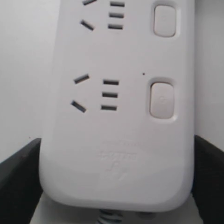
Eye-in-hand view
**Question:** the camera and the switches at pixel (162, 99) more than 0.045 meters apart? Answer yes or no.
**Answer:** yes

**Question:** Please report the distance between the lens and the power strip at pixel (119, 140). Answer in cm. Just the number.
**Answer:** 10.4

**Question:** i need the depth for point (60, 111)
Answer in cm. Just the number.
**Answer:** 10.6

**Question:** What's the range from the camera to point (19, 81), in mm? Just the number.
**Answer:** 141

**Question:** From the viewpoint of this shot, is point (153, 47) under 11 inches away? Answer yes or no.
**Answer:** yes

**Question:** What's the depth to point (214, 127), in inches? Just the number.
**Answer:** 5.5

